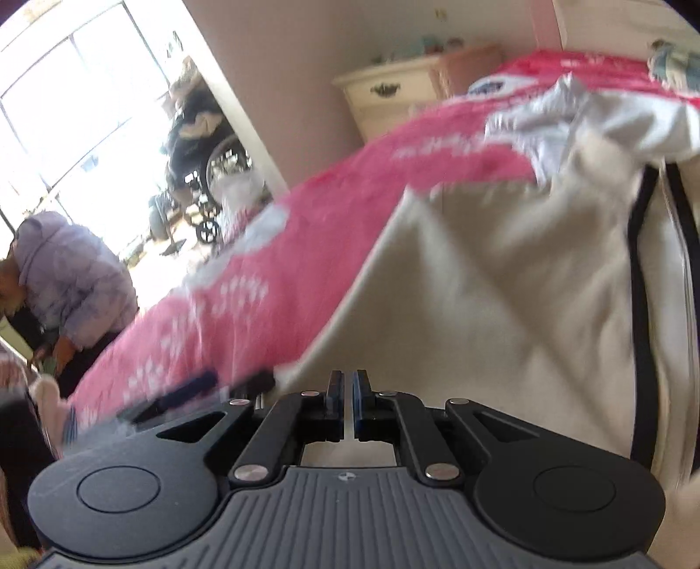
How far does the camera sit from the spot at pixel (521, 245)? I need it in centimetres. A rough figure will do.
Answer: 21 centimeters.
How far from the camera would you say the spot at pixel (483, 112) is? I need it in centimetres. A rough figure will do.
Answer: 42 centimeters.
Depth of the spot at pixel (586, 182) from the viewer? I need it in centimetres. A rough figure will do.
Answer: 20 centimeters.
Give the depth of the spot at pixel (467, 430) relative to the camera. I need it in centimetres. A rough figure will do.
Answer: 7 centimeters.
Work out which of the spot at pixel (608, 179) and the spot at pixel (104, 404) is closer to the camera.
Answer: The spot at pixel (608, 179).
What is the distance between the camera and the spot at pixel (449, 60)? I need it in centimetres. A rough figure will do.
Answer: 71 centimeters.
